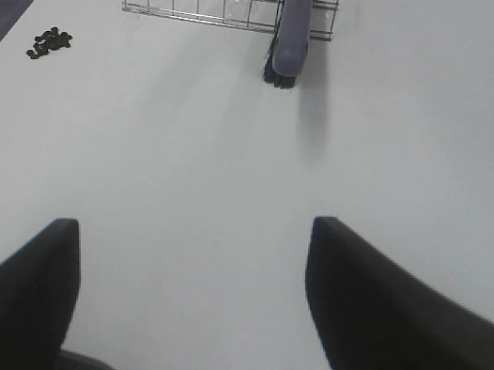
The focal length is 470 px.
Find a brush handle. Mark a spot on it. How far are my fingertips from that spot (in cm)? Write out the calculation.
Where the fingertips would meet: at (194, 250), depth ~ 12.0 cm
Brush handle: at (292, 37), depth ~ 43.2 cm
Forward = object depth - fingertip depth = 43.2 - 12.0 = 31.2 cm
Right of the fingertips ~ 9.1 cm
Down from the fingertips ~ -11.5 cm
Total distance = sqrt(forward**2 + right**2 + down**2) = sqrt(31.2**2 + 9.1**2 + (-11.5)**2) = 34.5 cm
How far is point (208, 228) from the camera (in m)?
0.422
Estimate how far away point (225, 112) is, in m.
0.529
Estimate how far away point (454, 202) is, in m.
0.446
